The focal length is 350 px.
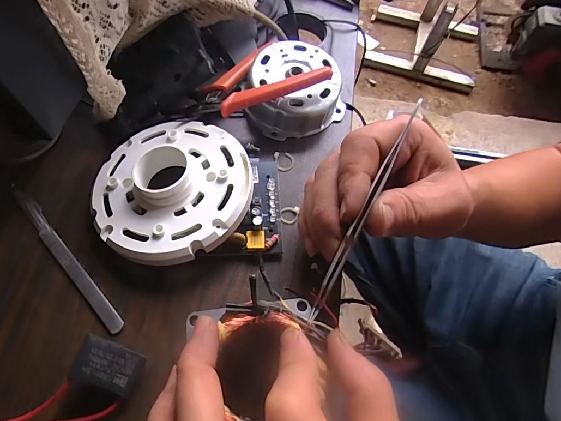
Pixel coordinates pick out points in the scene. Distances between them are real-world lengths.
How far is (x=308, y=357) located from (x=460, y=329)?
36.4 centimetres

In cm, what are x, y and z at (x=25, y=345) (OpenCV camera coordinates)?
(-15.9, 8.4, 20.6)

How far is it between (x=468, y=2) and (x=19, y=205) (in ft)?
7.12

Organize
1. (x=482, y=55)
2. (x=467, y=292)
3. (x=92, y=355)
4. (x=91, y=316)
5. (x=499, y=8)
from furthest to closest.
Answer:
(x=499, y=8) > (x=482, y=55) > (x=467, y=292) > (x=91, y=316) > (x=92, y=355)

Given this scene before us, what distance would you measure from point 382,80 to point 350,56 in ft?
4.22

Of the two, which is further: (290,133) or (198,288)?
(290,133)

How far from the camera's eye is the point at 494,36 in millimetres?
1726

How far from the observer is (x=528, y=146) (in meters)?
1.30

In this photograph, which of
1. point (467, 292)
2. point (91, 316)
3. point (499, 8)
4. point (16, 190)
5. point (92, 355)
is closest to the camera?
point (92, 355)

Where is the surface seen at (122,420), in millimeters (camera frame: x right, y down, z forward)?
(-91, 119, 194)

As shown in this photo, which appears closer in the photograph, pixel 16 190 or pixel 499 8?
pixel 16 190

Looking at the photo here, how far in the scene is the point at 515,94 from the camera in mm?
1550

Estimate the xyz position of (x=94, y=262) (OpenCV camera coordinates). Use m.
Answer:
(-0.128, 0.036, 0.230)

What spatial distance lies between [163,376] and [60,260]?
4.17 inches

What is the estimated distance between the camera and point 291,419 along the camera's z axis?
0.14 m

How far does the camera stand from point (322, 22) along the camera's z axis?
36.4 centimetres

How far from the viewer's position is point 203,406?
0.461 ft

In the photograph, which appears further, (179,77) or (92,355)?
(179,77)

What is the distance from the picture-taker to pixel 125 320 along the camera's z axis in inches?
8.57

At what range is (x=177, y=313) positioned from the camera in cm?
22.3

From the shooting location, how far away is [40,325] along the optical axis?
8.35 inches

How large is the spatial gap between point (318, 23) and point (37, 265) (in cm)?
33.9

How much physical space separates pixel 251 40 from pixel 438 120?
3.810 ft
